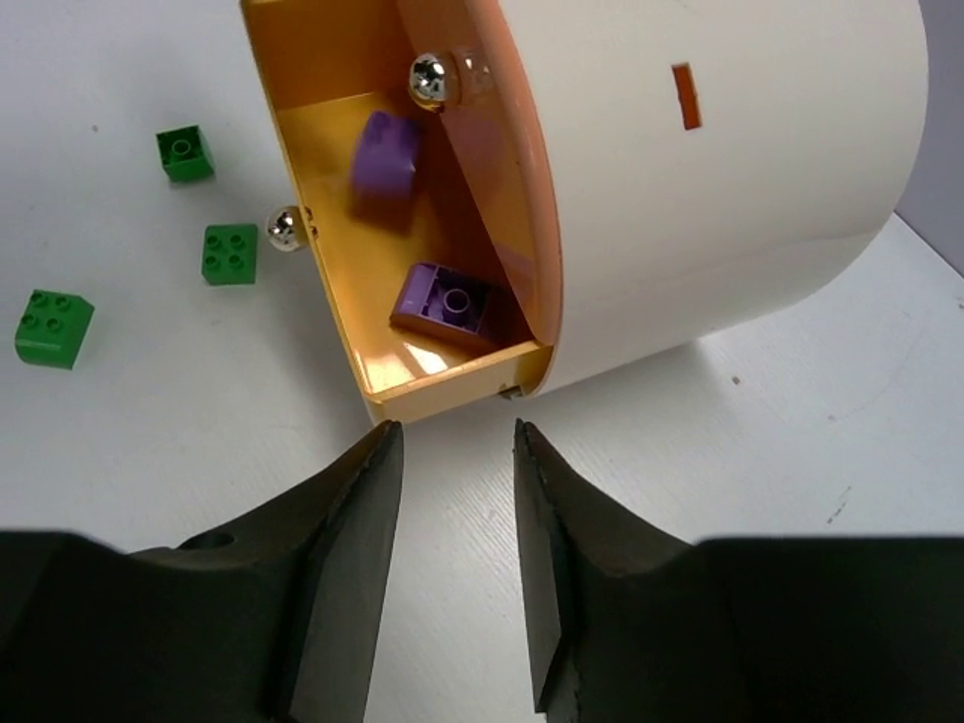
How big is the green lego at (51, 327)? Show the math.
Real size ≈ 5.2 cm
Endpoints: (38, 365), (65, 293)
Apparent size = √((65 − 38)² + (365 − 293)²) = 77 px
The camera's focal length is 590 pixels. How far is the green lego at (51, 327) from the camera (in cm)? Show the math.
Distance from the camera = focal length × real size ÷ apparent size = 590 × 5.2 ÷ 77 = 39.8 cm
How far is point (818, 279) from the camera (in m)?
0.292
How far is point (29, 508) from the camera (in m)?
0.369
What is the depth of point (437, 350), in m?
0.309
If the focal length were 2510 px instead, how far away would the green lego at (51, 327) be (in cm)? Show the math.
Distance from the camera = focal length × real size ÷ apparent size = 2510 × 5.2 ÷ 77 = 169.5 cm
